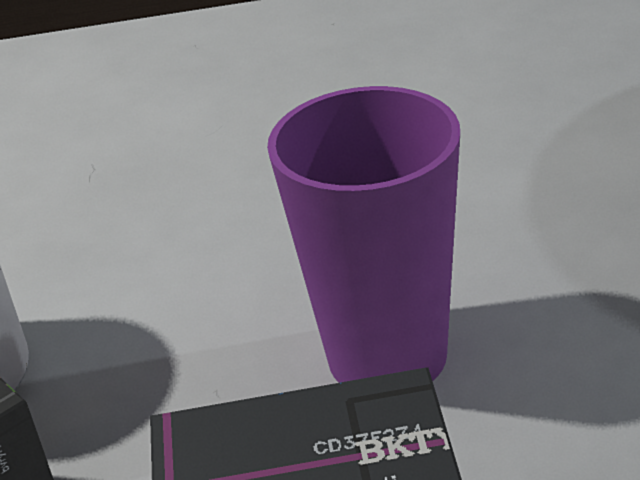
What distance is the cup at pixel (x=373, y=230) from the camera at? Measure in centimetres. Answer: 42.3 centimeters
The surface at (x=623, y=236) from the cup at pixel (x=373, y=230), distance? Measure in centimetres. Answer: 16.7 centimeters
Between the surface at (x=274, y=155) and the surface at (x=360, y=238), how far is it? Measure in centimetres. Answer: 4.2 centimeters
